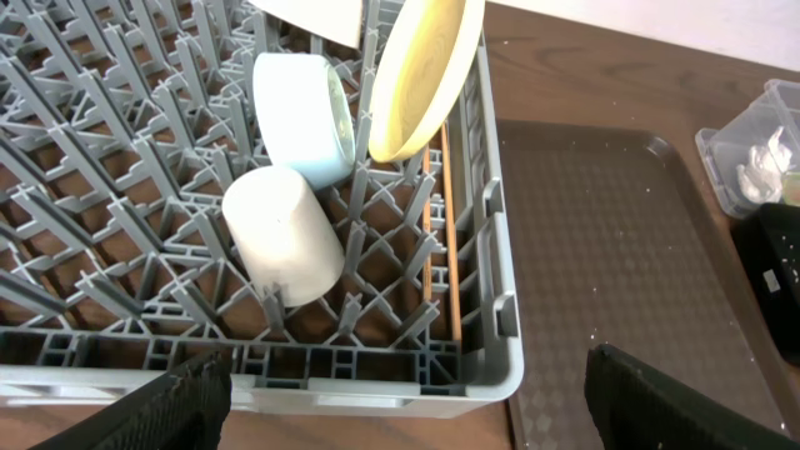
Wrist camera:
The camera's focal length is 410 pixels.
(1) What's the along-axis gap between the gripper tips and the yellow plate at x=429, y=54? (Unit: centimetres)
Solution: 32.4 centimetres
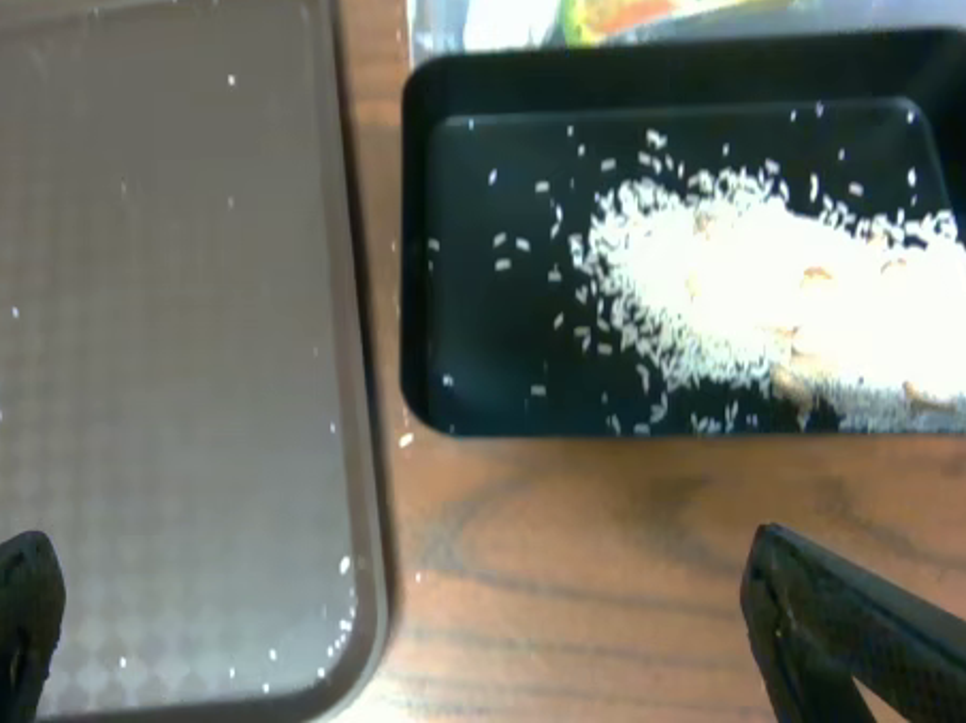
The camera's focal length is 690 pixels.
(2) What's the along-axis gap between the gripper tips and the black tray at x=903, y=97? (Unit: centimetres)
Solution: 28.6 centimetres
